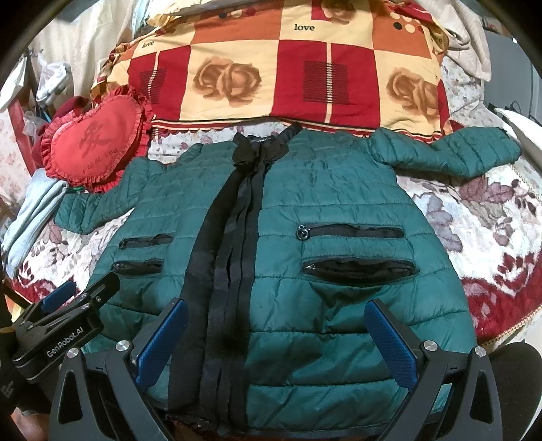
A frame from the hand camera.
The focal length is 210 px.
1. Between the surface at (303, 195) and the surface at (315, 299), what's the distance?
roughly 132 mm
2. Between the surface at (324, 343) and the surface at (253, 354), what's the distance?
roughly 57 mm
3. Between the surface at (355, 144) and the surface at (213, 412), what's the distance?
roughly 433 mm
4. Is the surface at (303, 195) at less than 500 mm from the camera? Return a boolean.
true
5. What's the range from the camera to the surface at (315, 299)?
168 mm from the camera.
